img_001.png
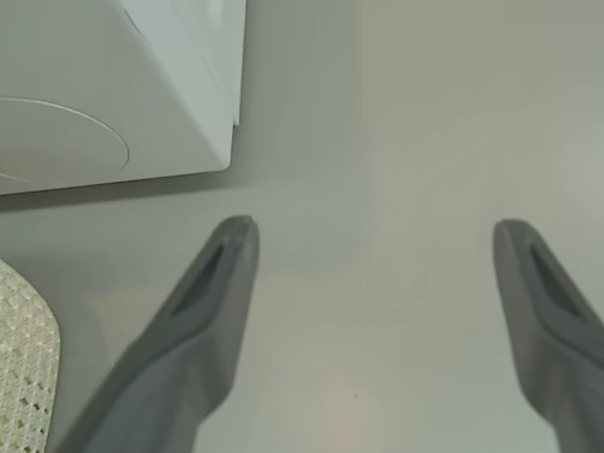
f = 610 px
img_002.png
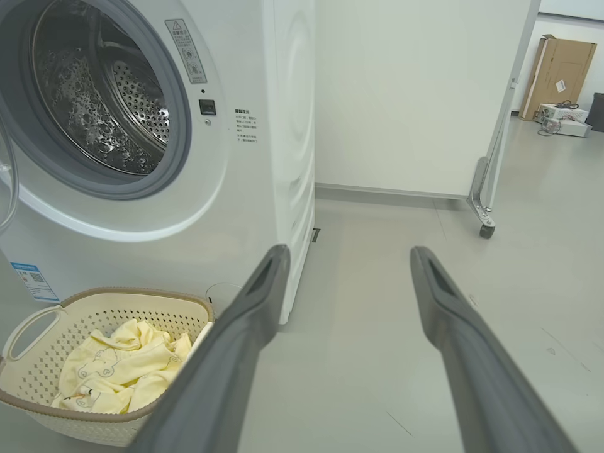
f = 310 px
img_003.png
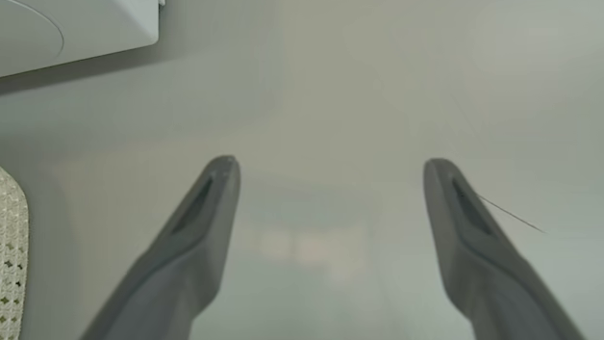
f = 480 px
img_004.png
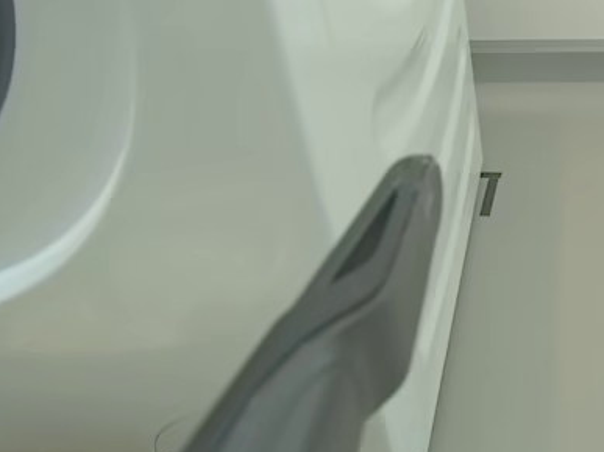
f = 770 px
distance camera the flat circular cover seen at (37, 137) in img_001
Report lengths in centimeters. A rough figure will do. 37
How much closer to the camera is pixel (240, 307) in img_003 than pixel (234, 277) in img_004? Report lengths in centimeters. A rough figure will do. 11
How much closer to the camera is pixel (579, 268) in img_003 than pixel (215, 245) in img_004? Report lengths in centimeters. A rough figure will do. 13
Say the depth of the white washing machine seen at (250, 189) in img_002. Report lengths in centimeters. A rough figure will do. 48
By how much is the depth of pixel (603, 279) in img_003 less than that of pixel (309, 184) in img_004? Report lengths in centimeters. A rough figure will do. 9
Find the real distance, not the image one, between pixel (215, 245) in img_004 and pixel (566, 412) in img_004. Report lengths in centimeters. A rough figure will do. 34
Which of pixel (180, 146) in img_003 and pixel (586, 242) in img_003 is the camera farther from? pixel (180, 146) in img_003
